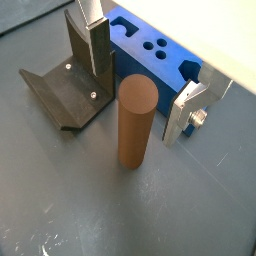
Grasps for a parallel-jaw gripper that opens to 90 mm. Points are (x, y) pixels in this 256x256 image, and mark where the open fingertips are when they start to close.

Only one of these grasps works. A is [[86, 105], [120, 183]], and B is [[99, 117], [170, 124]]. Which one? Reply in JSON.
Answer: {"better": "B", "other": "misses"}

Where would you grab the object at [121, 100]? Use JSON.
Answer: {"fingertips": [[108, 111], [162, 122]]}

